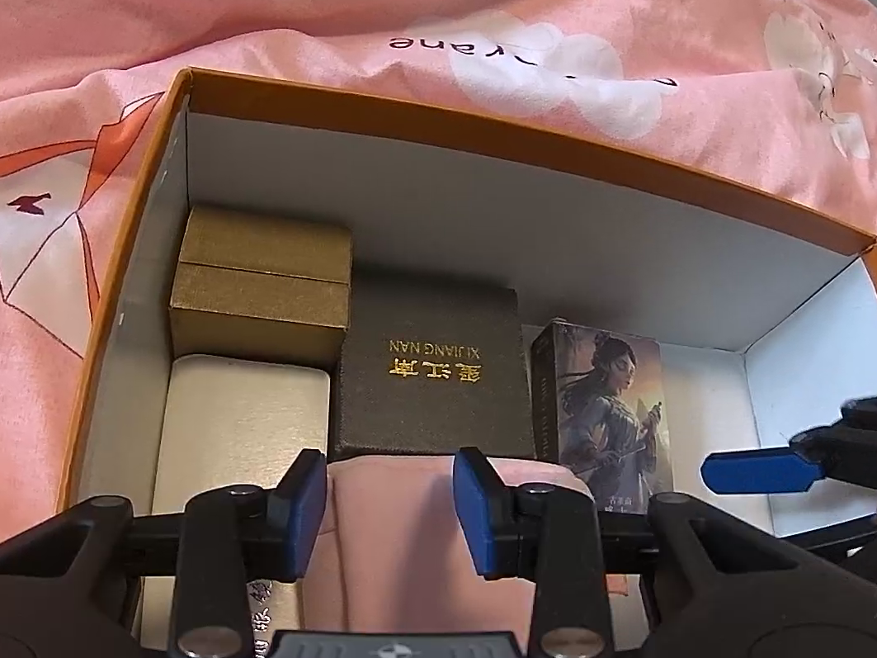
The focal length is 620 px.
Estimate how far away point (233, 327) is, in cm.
19.5
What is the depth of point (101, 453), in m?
0.122
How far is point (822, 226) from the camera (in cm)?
21.2
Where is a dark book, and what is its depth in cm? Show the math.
Pixel: (430, 377)
Edges: (339, 365), (524, 363)
Apparent size = √((524 − 339)² + (365 − 363)²) = 185 px
Physical size ≈ 7.2 cm
Distance from the camera = focal length × physical size ÷ apparent size = 620 × 7.2 ÷ 185 = 24.1 cm
